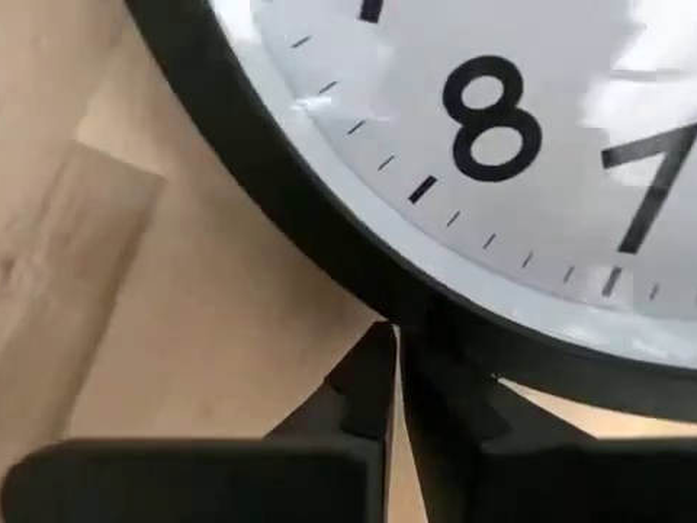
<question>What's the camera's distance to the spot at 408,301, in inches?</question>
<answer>3.7 inches.</answer>
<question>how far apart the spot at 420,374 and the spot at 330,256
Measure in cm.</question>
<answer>3.0 centimeters.</answer>
